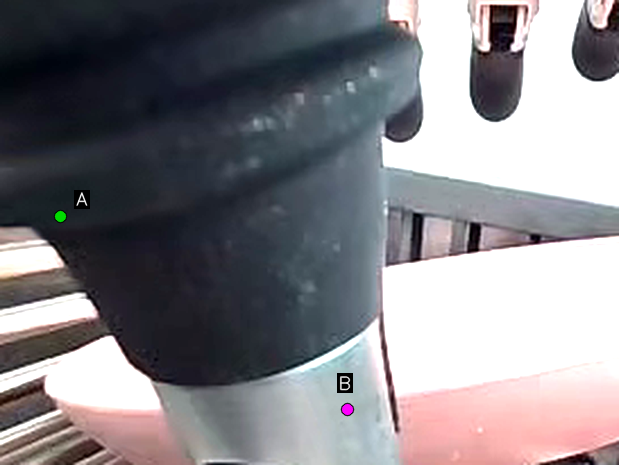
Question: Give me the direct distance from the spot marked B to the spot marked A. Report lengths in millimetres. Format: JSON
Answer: {"value_mm": 28}

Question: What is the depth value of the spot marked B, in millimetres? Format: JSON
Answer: {"value_mm": 61}

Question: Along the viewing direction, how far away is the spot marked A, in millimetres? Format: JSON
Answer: {"value_mm": 50}

